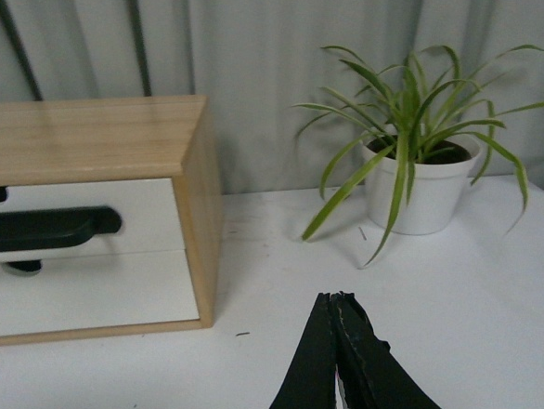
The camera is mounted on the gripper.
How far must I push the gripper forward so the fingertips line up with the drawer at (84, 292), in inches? 8.7
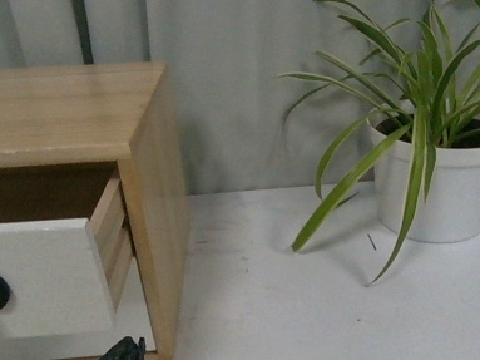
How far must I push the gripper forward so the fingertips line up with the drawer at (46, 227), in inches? 6.3
